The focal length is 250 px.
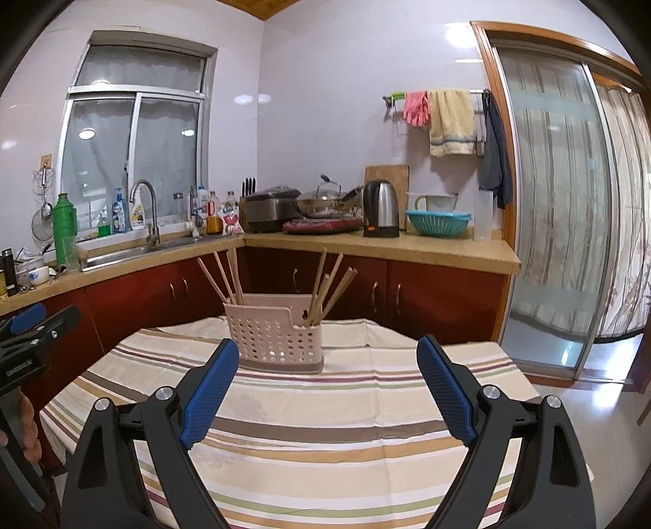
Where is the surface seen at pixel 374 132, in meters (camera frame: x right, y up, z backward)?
(0.275, 0.809, -1.239)

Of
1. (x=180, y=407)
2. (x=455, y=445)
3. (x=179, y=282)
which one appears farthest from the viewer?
(x=179, y=282)

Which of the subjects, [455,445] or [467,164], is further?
[467,164]

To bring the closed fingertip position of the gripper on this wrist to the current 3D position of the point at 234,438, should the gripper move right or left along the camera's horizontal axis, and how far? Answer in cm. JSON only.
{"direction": "left", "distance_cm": 14.1}

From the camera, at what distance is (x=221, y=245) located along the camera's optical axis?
3.483ft

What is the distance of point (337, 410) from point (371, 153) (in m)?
1.317

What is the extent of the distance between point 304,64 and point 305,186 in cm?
99.6

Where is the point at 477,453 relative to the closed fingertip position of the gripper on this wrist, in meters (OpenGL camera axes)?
(0.041, -0.014, 0.082)

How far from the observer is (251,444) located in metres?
0.292

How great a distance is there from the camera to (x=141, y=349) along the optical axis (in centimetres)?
51.0

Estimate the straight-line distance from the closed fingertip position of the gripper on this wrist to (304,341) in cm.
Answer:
33.5

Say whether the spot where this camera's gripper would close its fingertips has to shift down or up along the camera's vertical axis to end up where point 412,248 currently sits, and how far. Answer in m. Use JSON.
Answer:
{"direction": "up", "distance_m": 0.117}

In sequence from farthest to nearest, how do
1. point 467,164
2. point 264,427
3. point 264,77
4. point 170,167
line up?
point 264,77
point 170,167
point 467,164
point 264,427

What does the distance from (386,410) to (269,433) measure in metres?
0.191

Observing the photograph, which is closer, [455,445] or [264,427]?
[455,445]

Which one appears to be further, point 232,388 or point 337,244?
point 337,244

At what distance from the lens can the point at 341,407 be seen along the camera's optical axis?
1.224ft

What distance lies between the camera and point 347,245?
33.17 inches

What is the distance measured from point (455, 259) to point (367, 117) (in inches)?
42.09

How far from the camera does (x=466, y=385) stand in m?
0.076

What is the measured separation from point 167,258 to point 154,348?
44.3cm

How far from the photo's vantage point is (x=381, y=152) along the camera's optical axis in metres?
1.256

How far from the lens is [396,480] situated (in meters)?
0.228

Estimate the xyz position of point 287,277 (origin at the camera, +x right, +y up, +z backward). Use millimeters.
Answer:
(-166, -13, -1064)

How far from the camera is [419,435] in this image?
0.977 ft

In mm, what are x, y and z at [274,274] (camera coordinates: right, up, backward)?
(-238, 1, -1116)

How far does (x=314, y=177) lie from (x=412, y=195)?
74.1cm
